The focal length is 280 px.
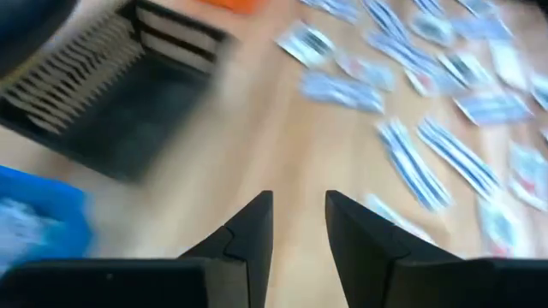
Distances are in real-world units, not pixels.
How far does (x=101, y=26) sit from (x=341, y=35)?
0.878ft

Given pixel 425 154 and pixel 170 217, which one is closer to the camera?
pixel 170 217

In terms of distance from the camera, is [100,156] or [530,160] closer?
[100,156]

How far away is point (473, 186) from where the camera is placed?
0.269 meters

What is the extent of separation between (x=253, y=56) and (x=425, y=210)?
0.787 feet

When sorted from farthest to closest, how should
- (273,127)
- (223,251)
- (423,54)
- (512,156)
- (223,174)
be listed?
(423,54) > (512,156) > (273,127) > (223,174) > (223,251)

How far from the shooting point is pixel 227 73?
300mm

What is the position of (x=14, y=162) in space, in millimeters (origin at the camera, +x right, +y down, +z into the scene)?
(-212, 5, 222)

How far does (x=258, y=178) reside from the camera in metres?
0.244

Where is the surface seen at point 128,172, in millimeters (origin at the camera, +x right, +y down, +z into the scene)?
(-123, 13, 230)

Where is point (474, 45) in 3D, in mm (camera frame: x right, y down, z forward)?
(280, -156, 385)

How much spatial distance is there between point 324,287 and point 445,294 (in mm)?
182

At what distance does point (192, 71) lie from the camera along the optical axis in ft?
0.951

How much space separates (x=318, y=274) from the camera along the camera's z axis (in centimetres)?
21.2

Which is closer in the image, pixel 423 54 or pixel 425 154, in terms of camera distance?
pixel 425 154

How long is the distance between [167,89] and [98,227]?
14.2 cm

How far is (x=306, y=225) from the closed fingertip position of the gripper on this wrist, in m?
0.127

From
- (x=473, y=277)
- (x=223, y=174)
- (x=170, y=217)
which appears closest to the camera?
(x=473, y=277)

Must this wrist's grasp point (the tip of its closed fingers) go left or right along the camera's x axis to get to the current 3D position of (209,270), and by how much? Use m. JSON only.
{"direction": "left", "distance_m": 0.018}

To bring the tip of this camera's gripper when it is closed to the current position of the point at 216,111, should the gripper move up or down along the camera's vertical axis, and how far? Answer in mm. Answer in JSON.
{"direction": "up", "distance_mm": 63}

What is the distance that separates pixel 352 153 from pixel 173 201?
0.554ft

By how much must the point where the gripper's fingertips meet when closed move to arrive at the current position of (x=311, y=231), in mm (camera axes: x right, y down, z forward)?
(19, 42, 118)

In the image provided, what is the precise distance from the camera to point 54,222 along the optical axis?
193 mm

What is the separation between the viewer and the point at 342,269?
0.087 m

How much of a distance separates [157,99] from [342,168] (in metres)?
0.190

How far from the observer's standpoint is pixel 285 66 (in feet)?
1.037

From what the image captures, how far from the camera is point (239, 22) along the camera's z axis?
1.127ft
